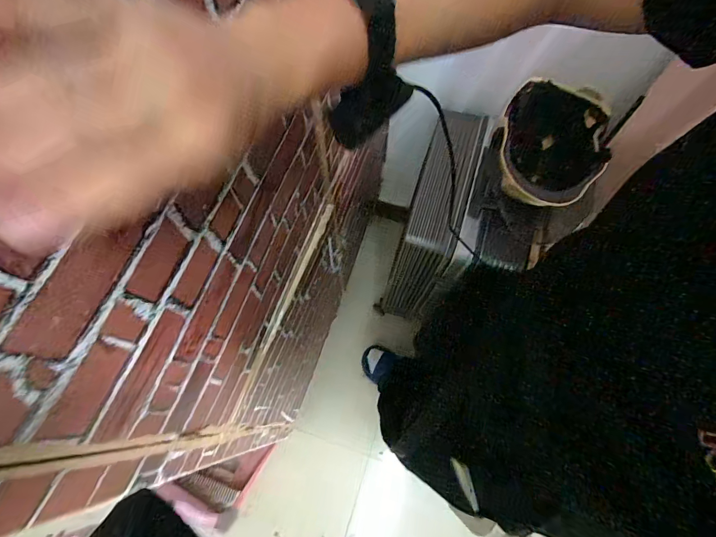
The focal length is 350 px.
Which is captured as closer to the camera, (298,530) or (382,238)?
(298,530)

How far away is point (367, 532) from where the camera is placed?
115.1 cm

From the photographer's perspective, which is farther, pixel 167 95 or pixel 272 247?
pixel 272 247

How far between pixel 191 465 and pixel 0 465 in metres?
0.280

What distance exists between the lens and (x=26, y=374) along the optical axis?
18.0cm

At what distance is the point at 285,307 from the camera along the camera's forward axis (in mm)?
583

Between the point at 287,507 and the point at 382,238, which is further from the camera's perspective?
the point at 382,238

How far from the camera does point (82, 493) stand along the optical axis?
0.253 metres

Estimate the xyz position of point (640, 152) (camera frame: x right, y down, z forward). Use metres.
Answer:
(0.515, -0.211, 0.645)

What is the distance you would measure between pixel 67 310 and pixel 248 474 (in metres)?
1.126

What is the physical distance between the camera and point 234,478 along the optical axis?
107.1 cm

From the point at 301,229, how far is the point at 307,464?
992 mm

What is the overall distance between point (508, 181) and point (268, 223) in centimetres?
48.0

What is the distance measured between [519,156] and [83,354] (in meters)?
0.858

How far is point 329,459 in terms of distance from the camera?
4.033 ft

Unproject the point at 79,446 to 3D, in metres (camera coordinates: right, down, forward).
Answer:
(-0.185, 0.118, 0.234)

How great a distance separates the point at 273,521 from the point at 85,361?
1198 millimetres

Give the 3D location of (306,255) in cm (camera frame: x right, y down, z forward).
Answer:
(-8.9, -2.2, 61.3)

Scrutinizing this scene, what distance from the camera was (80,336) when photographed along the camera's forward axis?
20.7cm

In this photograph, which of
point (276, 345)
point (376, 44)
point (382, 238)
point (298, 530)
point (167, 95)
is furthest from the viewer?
point (382, 238)

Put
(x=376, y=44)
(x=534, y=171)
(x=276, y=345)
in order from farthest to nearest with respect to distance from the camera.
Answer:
(x=534, y=171) → (x=276, y=345) → (x=376, y=44)

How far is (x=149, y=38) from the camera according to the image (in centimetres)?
15.9

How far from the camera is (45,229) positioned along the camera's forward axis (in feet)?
0.422
